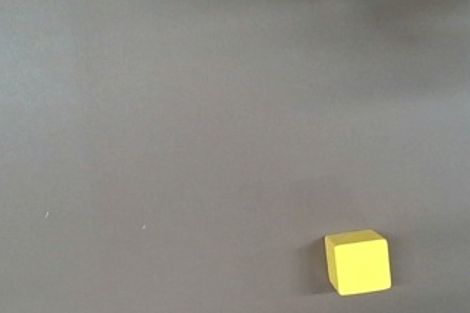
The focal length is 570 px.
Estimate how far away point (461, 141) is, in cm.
55.0
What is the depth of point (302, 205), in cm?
56.6
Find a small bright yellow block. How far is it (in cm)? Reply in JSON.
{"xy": [356, 255], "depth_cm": 52.8}
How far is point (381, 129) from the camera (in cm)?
55.0
